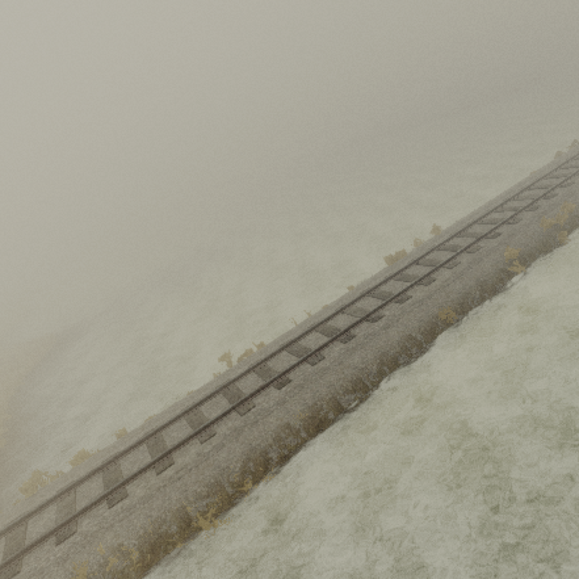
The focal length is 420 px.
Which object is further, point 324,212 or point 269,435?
point 324,212

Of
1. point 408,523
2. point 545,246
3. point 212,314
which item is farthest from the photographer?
point 212,314

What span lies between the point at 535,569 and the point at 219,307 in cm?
2157

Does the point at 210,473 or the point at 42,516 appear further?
the point at 42,516

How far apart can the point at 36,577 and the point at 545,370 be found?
1417cm

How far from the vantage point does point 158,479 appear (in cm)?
1192

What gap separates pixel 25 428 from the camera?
20.6 metres

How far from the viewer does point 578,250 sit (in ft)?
54.3

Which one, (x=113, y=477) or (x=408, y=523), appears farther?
(x=113, y=477)

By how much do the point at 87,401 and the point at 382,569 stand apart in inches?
677

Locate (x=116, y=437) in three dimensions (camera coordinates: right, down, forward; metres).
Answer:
(-6.83, 5.83, 16.85)

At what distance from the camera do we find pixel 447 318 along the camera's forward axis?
14.5 metres

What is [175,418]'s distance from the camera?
14145mm

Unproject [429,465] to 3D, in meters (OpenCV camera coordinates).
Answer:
(3.43, 4.29, 10.35)

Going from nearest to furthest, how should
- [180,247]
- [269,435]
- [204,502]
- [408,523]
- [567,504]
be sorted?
1. [567,504]
2. [408,523]
3. [204,502]
4. [269,435]
5. [180,247]

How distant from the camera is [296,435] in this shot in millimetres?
12107
